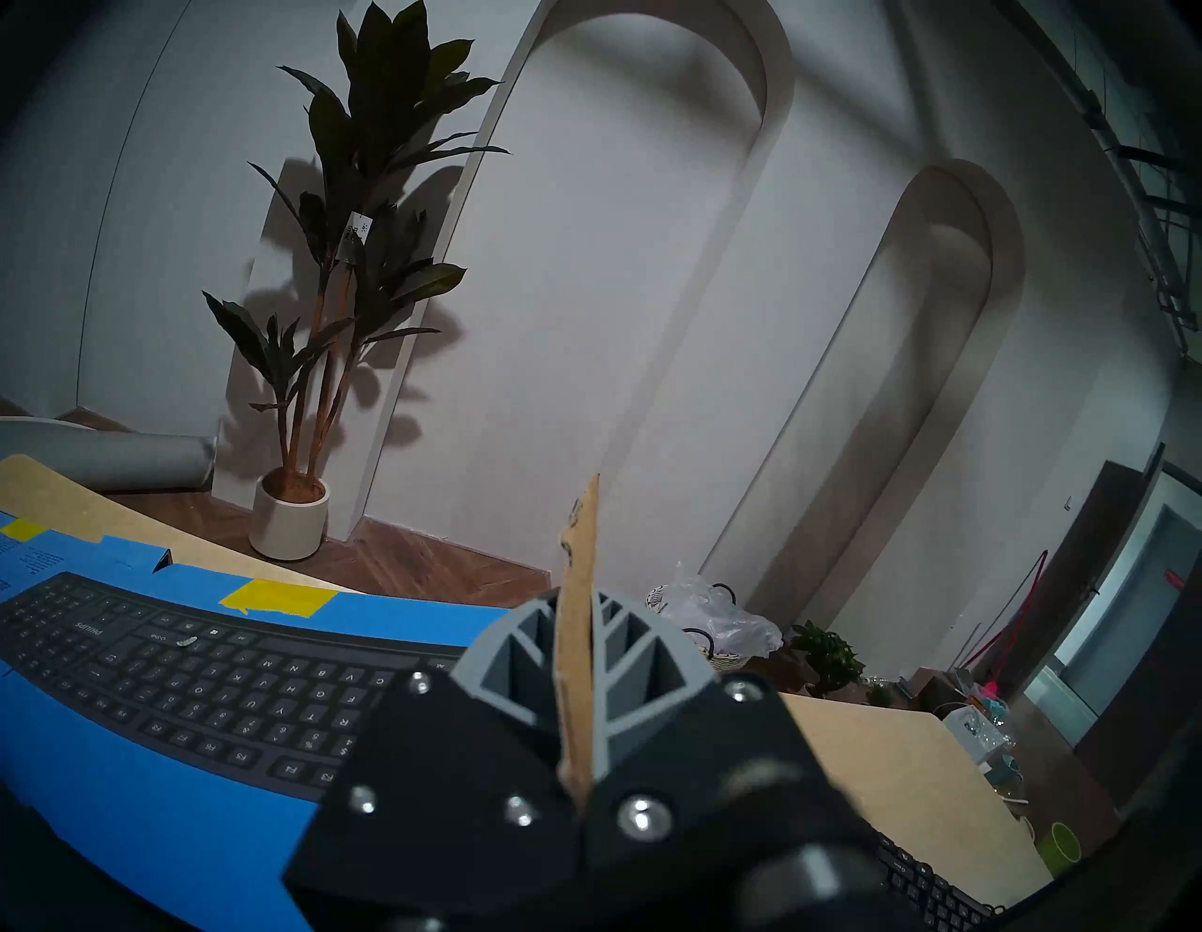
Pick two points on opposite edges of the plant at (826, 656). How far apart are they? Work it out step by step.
Real size ≈ 30.5 cm
Edge pixels: (810, 621), (841, 686)
Apparent size = √((841 - 810)² + (686 - 621)²) = 72 px
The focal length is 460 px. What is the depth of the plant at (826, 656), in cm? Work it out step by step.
Depth = focal length × real size / apparent size = 460 × 30.5 / 72 = 194.9 cm
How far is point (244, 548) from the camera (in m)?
1.304
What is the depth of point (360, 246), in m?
1.096
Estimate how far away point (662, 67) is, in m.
1.309
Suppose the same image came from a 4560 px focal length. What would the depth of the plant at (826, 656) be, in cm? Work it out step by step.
Depth = focal length × real size / apparent size = 4560 × 30.5 / 72 = 1931.7 cm
